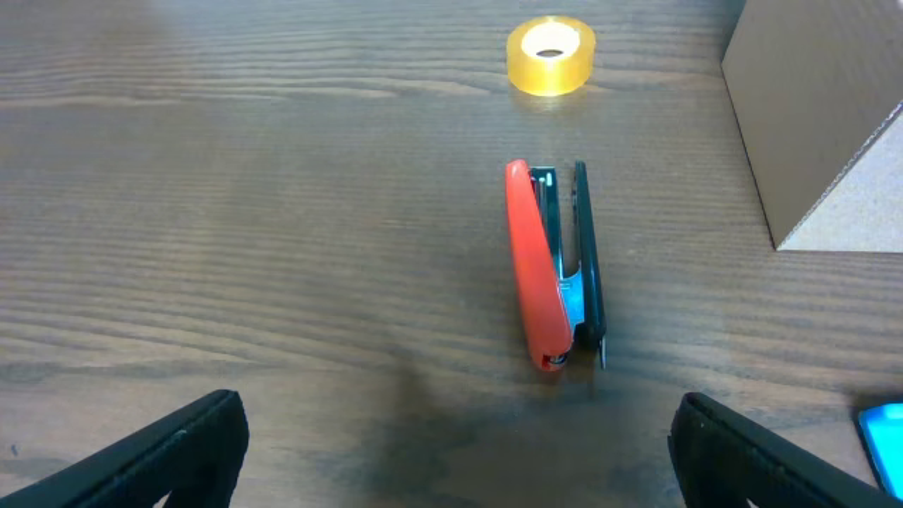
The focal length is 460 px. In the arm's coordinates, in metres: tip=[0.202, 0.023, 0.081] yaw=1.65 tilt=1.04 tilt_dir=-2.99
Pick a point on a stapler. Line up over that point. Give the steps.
Stapler: at (562, 312)
Where the gripper would land: (480, 477)
Error right in the picture ~ 0.034 m
Error up in the picture ~ 0.054 m
Picture right, in the arm's axes = (cos(yaw), sin(yaw)) = (cos(1.65), sin(1.65)) = (-0.079, 0.997)
Picture up, in the arm's axes = (-sin(yaw), cos(yaw)) = (-0.997, -0.079)
Move = error right * picture right + error up * picture up = 0.034 * (-0.079, 0.997) + 0.054 * (-0.997, -0.079) = (-0.057, 0.030) m
New position = tip + move = (0.202, 0.023) + (-0.057, 0.030) = (0.145, 0.053) m
Length of the move = sqrt((-0.057)**2 + 0.030**2) = 0.064 m
Lined up already (within 0.02 m)? 0.064 >= 0.02, so no
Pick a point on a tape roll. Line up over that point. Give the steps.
Tape roll: at (553, 41)
Where the gripper would land: (480, 477)
Error right in the picture ~ 0.051 m
Error up in the picture ~ 0.236 m
Picture right, in the arm's axes = (cos(yaw), sin(yaw)) = (cos(1.65), sin(1.65)) = (-0.079, 0.997)
Picture up, in the arm's axes = (-sin(yaw), cos(yaw)) = (-0.997, -0.079)
Move = error right * picture right + error up * picture up = 0.051 * (-0.079, 0.997) + 0.236 * (-0.997, -0.079) = (-0.239, 0.032) m
New position = tip + move = (0.202, 0.023) + (-0.239, 0.032) = (-0.037, 0.055) m
Length of the move = sqrt((-0.239)**2 + 0.032**2) = 0.241 m
Lined up already (within 0.02 m)? 0.241 >= 0.02, so no
